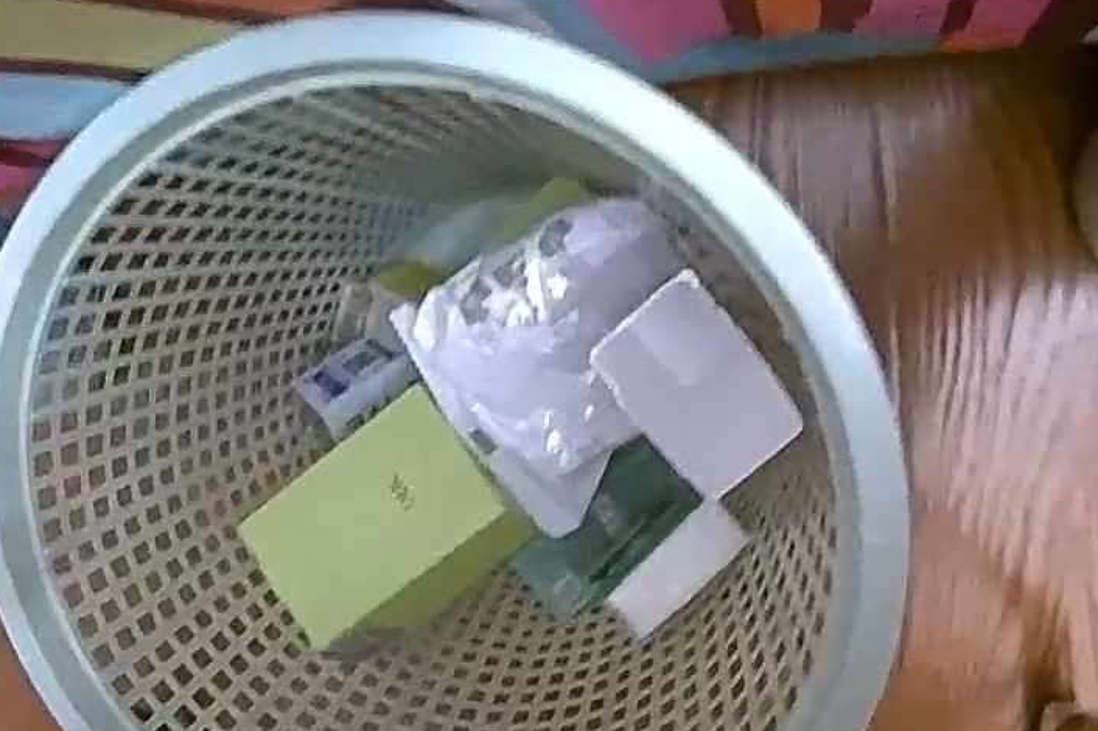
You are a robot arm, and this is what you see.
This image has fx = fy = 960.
Question: The white box at (692,383) stays put while the lime-green box at (381,523) is moved to it. Is that move closer to the camera or farther from the camera?
A: farther B: closer
Answer: B: closer

Question: Is the lime-green box at (381,523) on the right-hand or left-hand side of the white box at (692,383) in this picture?
A: left B: right
Answer: A: left

Question: Which is it in the photo: is the white box at (692,383) to the left or to the right of the crumpled white wrapper?
A: right B: left
Answer: A: right

Question: Is the white box at (692,383) thinner than 0.05 meters in width?
A: No B: Yes
Answer: B: Yes

Question: Starting at the white box at (692,383) in the picture, would you move down or up to reach the lime-green box at (381,523)?
A: up B: down
Answer: B: down

